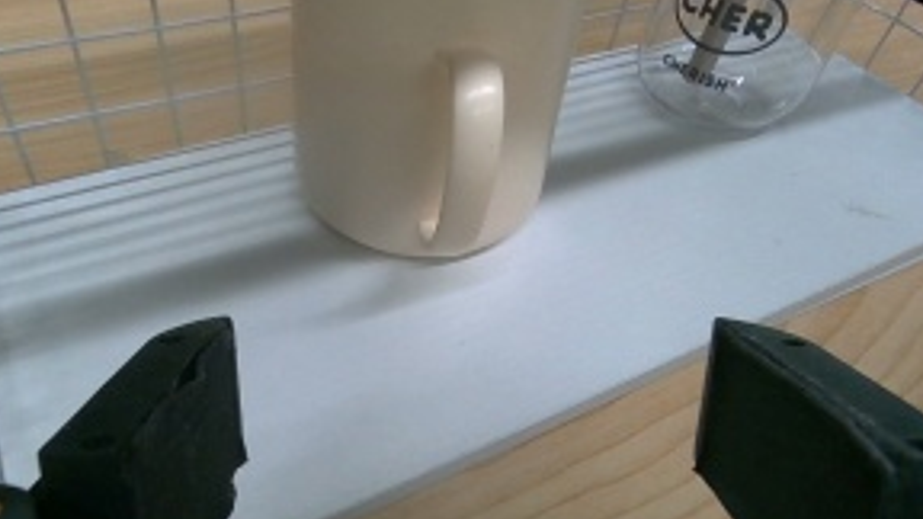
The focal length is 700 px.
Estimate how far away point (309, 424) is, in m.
0.18
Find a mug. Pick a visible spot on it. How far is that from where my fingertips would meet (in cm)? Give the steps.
Where the fingertips would meet: pixel (460, 370), depth ~ 11.4 cm
Mug: pixel (437, 20), depth ~ 16.2 cm
Forward = object depth - fingertip depth = 16.2 - 11.4 = 4.8 cm
Right of the fingertips ~ -0.1 cm
Down from the fingertips ~ -7.8 cm
Straight-line distance = sqrt(forward**2 + right**2 + down**2) = sqrt(4.8**2 + (-0.1)**2 + (-7.8)**2) = 9.2 cm
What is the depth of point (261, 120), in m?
0.29
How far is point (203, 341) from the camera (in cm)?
9.2
